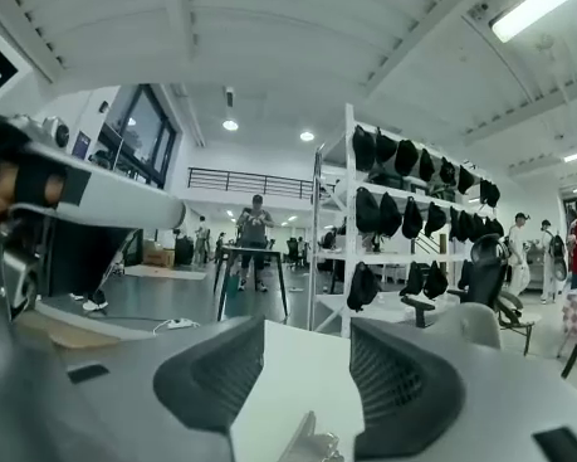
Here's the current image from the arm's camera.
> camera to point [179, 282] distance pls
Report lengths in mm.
It's roughly 3305 millimeters from the lens.
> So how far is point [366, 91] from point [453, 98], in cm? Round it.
Around 118 centimeters.
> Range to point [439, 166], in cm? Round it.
Roughly 125 centimeters.
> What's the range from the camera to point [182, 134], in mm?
Approximately 5714 millimeters.
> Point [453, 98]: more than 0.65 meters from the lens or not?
Yes.
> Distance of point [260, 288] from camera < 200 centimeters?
No.
